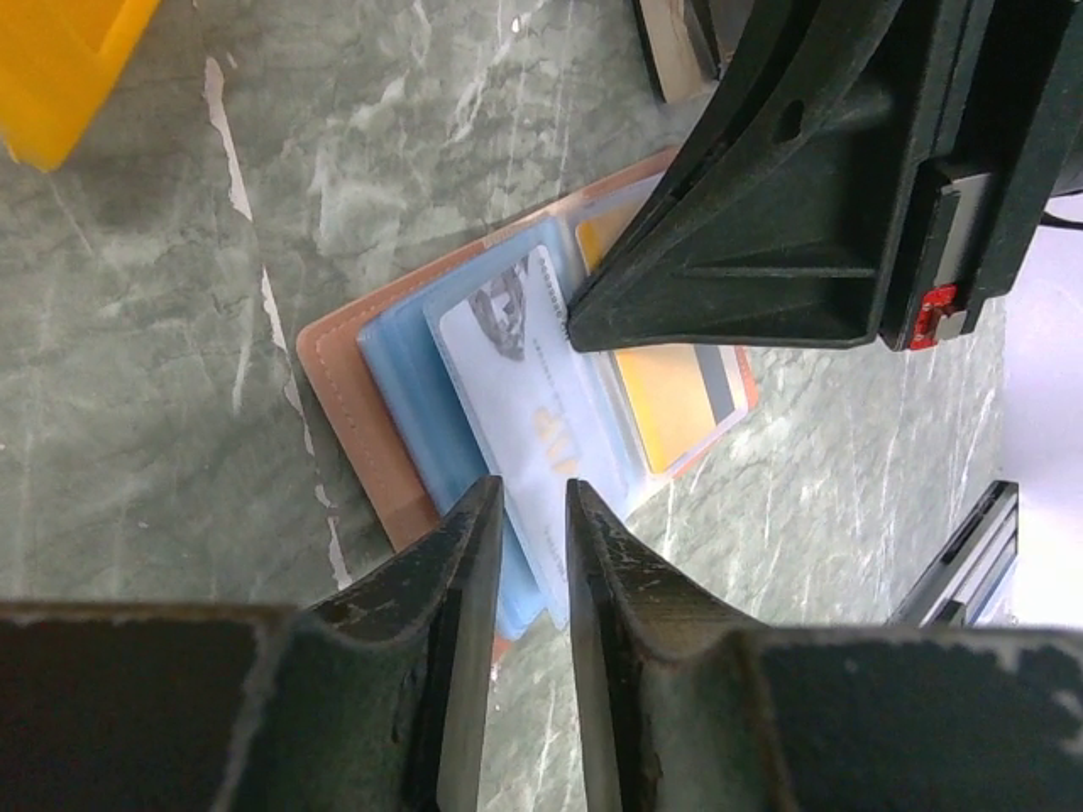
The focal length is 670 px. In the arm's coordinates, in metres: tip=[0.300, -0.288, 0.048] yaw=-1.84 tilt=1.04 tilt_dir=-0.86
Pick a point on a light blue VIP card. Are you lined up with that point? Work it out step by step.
Light blue VIP card: at (403, 359)
Spot straight below the gripper: (545, 493)
Gap right in the image ~ -0.020 m
Gap up in the image ~ 0.030 m
Image right, in the arm's axes = (cos(yaw), sin(yaw)) = (cos(-1.84), sin(-1.84)) = (-0.266, -0.964)
Image up, in the arm's axes = (-sin(yaw), cos(yaw)) = (0.964, -0.266)
Move = gap right * image right + gap up * image up = -0.020 * (-0.266, -0.964) + 0.030 * (0.964, -0.266) = (0.034, 0.011) m
New position = tip + move = (0.300, -0.288) + (0.034, 0.011) = (0.334, -0.277) m
Distance to move = sqrt(0.034**2 + 0.011**2) = 0.036 m
Lined up (within 0.02 m)? 0.036 >= 0.02, so no
